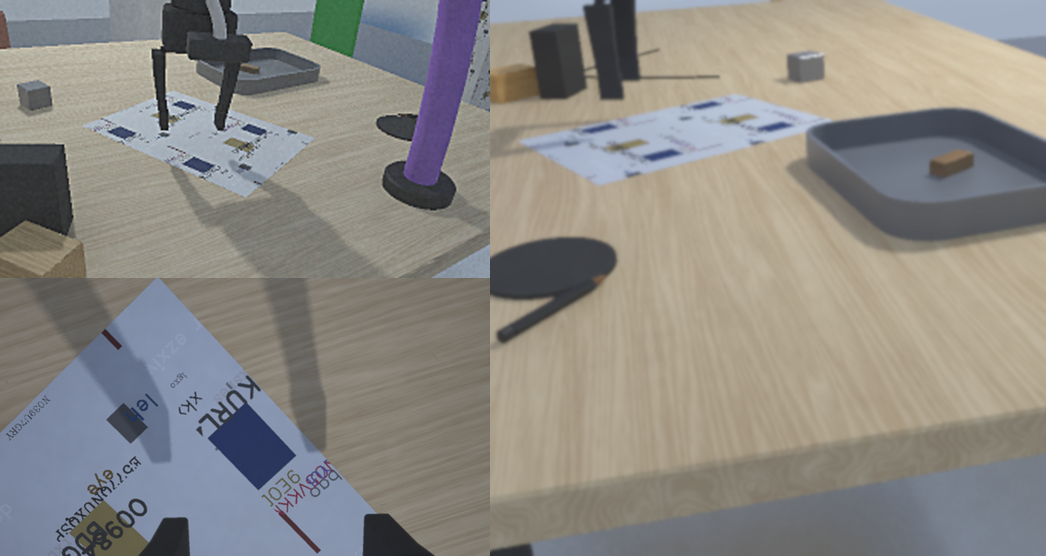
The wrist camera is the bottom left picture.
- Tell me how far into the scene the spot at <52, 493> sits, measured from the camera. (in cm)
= 15.8
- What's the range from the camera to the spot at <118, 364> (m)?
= 0.152
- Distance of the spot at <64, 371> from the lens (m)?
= 0.151
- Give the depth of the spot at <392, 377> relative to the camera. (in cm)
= 15.8
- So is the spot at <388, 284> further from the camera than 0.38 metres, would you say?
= no
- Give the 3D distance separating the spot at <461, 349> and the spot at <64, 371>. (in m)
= 0.197
